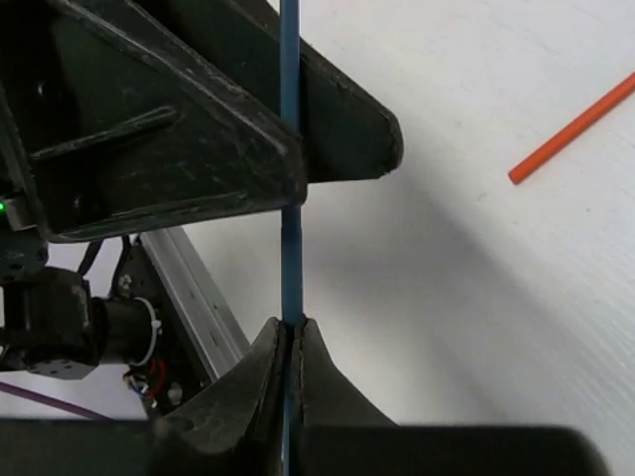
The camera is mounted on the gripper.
Prompt: How far off is the point at (77, 72) from whoever took this picture (cm)?
Response: Roughly 12.7 centimetres

Prompt: How far off is the point at (618, 321) from whoever took this picture (cm)?
Response: Roughly 23.7 centimetres

Prompt: How far off is the point at (630, 268) from whoever took this picture (cm)?
Response: Roughly 23.7 centimetres

Prompt: How far off is the point at (412, 359) from whoever took this picture (cm)?
Response: Roughly 30.8 centimetres

Prompt: How far off is the point at (517, 195) from whoever took this picture (cm)?
Response: Roughly 28.0 centimetres

